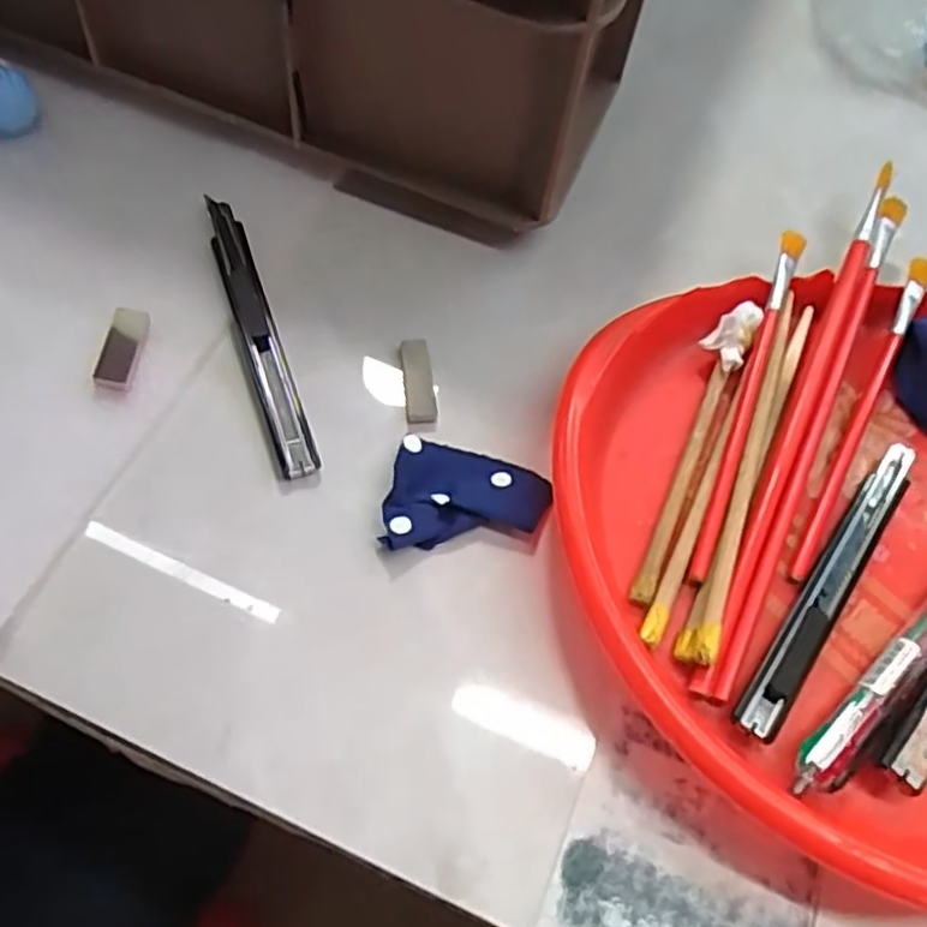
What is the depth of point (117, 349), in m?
0.31
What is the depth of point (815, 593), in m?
0.28
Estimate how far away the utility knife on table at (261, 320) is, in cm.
32.6
